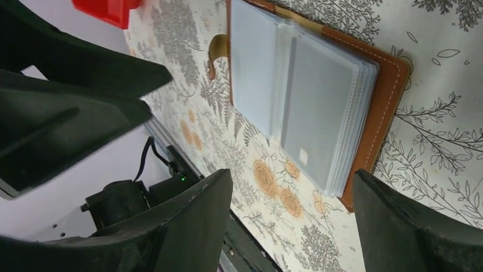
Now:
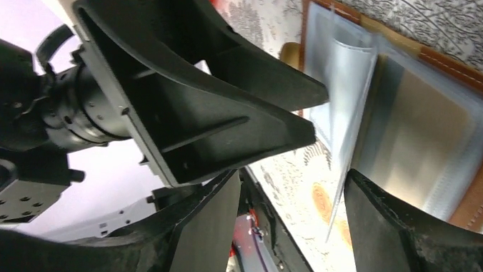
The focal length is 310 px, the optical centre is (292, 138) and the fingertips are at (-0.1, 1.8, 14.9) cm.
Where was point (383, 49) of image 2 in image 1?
[295, 32]
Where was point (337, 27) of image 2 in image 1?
[257, 17]
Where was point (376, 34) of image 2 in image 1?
[289, 20]
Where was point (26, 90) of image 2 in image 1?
out of view
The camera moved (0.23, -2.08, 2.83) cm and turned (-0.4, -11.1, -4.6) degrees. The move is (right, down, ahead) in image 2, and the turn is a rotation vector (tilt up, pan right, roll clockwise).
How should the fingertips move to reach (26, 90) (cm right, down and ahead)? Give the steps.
Match in image 1: out of view, so can't triangulate
Estimated depth ≈ 17.7 cm
Right of the camera ≈ -15.4 cm
Down from the camera ≈ -2.8 cm
From the fingertips = (right, down, depth) − fingertips = (-15.4, -2.8, 17.7) − (-0.1, 1.8, 14.9) = (-15.3, -4.6, 2.8) cm
Between the fingers? no
